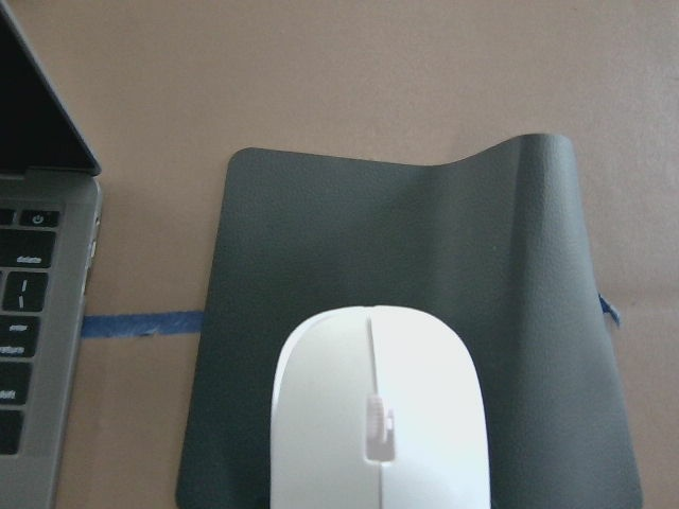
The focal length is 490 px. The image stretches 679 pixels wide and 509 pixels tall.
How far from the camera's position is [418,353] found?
13.4 cm

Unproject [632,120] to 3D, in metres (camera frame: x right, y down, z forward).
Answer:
(0.155, -0.073, 0.261)

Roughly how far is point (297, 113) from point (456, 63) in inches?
3.53

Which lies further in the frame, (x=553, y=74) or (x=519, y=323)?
(x=553, y=74)

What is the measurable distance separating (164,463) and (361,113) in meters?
0.185

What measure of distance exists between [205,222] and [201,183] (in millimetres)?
19

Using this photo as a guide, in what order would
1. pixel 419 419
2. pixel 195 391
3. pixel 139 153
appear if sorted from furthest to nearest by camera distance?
pixel 139 153 → pixel 195 391 → pixel 419 419

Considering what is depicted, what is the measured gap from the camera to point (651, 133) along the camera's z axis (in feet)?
0.852

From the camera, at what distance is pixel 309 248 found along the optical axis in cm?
23.1

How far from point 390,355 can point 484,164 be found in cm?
14.4

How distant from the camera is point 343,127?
248 millimetres

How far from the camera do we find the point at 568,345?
0.730 feet

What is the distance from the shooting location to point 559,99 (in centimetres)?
26.1

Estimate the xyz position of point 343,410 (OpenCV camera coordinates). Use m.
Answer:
(0.001, 0.039, 0.126)

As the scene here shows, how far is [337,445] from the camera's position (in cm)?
12.4

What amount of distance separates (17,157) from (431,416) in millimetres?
207

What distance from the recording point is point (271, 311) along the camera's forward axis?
0.222m

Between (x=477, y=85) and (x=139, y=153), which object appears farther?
(x=477, y=85)

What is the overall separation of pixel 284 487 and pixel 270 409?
0.085 metres

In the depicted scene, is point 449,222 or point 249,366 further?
point 449,222

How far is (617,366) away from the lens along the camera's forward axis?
0.750 ft

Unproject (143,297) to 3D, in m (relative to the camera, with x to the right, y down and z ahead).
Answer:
(-0.088, 0.018, 0.221)

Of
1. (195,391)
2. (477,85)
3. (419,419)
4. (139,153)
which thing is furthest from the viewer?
(477,85)
